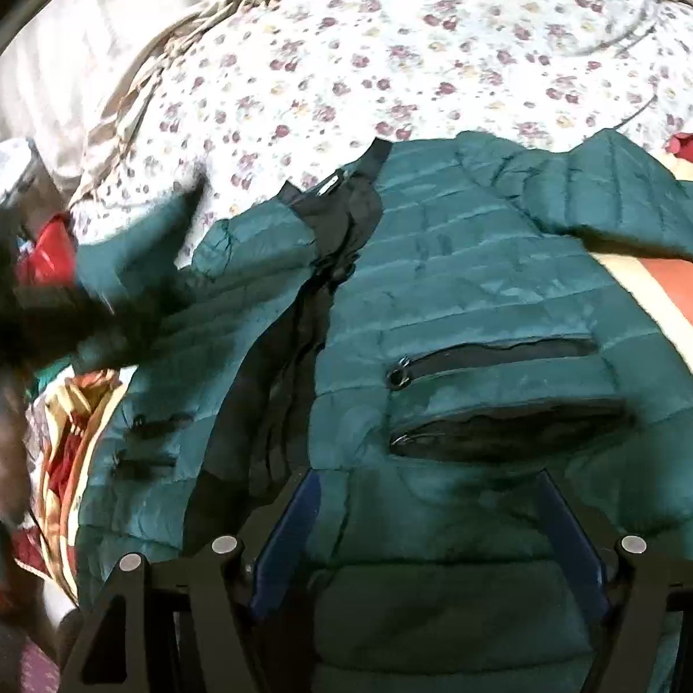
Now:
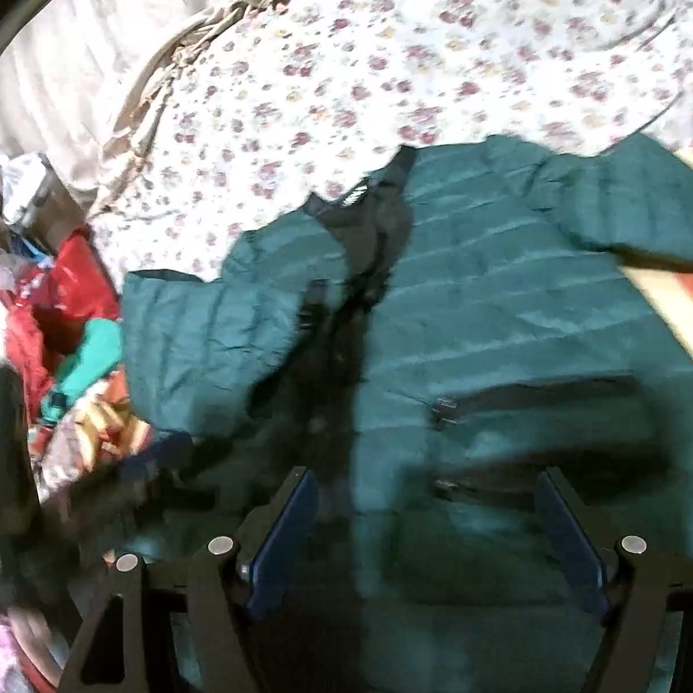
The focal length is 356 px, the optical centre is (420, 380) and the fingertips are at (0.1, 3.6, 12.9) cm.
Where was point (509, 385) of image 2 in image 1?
[467, 345]
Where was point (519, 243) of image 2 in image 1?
[485, 227]
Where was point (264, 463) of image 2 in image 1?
[223, 426]
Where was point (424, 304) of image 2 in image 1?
[389, 279]
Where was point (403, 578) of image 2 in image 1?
[360, 537]
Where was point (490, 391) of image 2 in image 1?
[449, 351]
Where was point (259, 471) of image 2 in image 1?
[217, 432]
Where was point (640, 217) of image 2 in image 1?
[605, 202]
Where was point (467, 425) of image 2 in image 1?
[425, 384]
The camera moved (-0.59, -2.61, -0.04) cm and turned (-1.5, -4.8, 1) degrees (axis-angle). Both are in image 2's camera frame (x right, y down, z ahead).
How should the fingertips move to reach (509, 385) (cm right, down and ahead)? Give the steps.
Same point in image 1: (467, 345)
Lens distortion: small
Corrected for the turn = (467, 345) rotated by (1.5, 4.8, -1) degrees = (497, 334)
Disparity in y = 334 − 385 = -51 px
Pixels from centre = 334 − 380 = -46 px
Depth = (focal length × move down − pixels from centre × move ahead) ÷ disparity = (356 × (-2.61) − (-46) × (-0.04)) ÷ (-51) = (-929.16 − 1.84) ÷ (-51) = -931 ÷ (-51) = 18.3 cm
Right of the camera = (x − centre x) × depth ÷ focal length = (509 − 420) × 18.3 ÷ 356 = 4.6 cm
Down from the camera = (y − centre y) × depth ÷ focal length = (385 − 380) × 18.3 ÷ 356 = 0.3 cm
From the fingertips = (right, down, depth) − fingertips = (4.6, 0.3, 18.3) − (0.1, 3.6, 12.9) = (4.5, -3.3, 5.4) cm
Between the fingers? no
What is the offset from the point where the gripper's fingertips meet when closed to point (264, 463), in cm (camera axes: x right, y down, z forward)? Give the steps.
Same point in image 1: (223, 426)
Lens distortion: noticeable, but triangulation still works here
Corrected for the turn = (223, 426) rotated by (1.5, 4.8, -1) degrees = (262, 418)
Disparity in y = 418 − 463 = -45 px
Pixels from centre = 418 − 380 = 38 px
Depth = (focal length × move down − pixels from centre × move ahead) ÷ disparity = (356 × (-2.61) − 38 × (-0.04)) ÷ (-45) = (-929.16 − (-1.52)) ÷ (-45) = -927.64 ÷ (-45) = 20.6 cm
Right of the camera ≈ -9.9 cm
Down from the camera ≈ 5.3 cm
From the fingertips = (right, down, depth) − fingertips = (-9.9, 5.3, 20.6) − (0.1, 3.6, 12.9) = (-10.0, 1.7, 7.7) cm
Between the fingers? no
